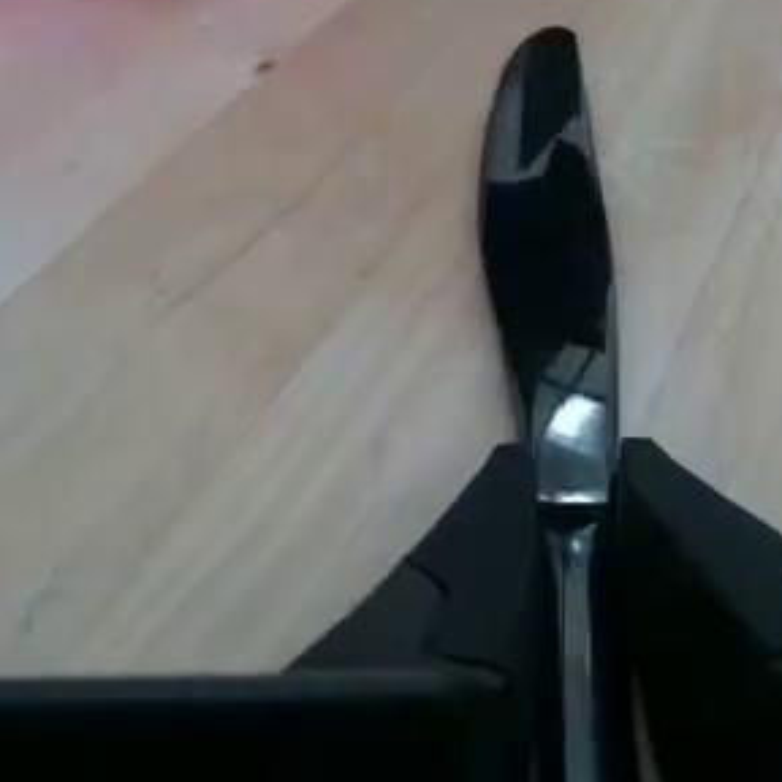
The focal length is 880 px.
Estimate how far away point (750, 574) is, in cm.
7.2
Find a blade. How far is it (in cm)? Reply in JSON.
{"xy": [544, 218], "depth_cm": 12.4}
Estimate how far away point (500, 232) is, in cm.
12.4
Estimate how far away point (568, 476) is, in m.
0.099
